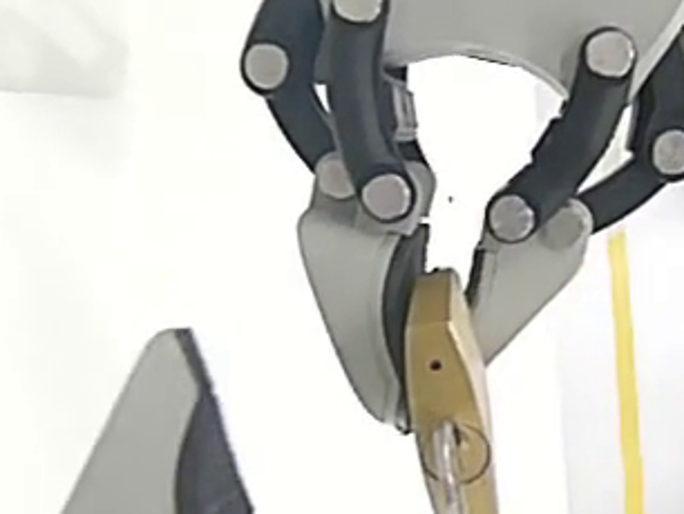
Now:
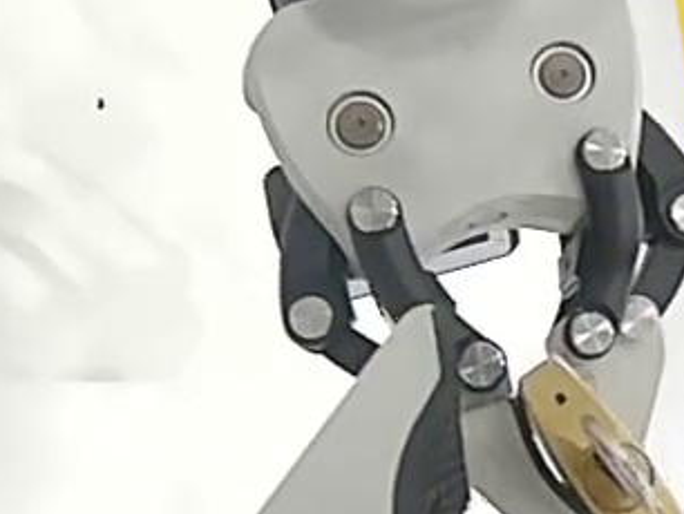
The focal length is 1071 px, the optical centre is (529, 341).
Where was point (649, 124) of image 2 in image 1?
moved
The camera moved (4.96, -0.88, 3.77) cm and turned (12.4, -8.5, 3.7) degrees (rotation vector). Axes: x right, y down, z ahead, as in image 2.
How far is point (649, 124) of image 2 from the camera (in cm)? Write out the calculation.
In image 1: it moved, so can't triangulate
Depth by eye ≈ 20.7 cm
